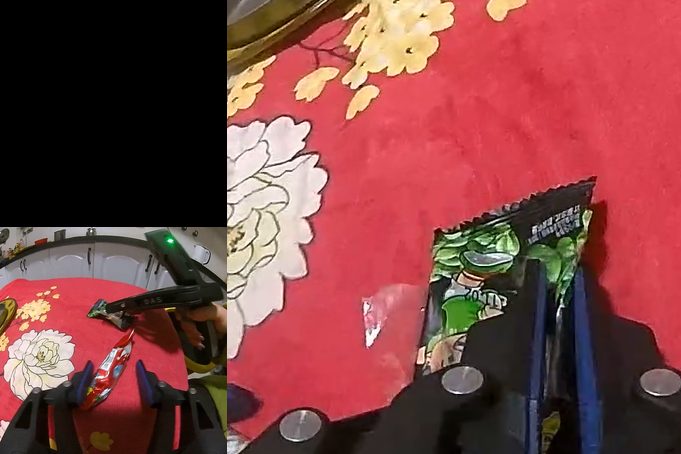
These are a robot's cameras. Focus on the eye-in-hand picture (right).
the spot at pixel column 304, row 293-the spot at pixel column 589, row 435 closer to camera = spot at pixel column 589, row 435
lens-to-spot at pixel column 445, row 74 distance (cm) = 18.9
the green wrapper at column 478, row 272 → the spot at pixel column 589, row 435 length (cm) = 6.6
the green wrapper at column 478, row 272 depth (from camera) (cm) = 13.5
viewer distance to the spot at pixel column 256, row 198 (cm) = 20.5
nearest to cam (the spot at pixel column 496, row 181|the spot at pixel column 304, row 39) = spot at pixel column 496, row 181
the spot at pixel column 539, row 404 depth (cm) = 8.1
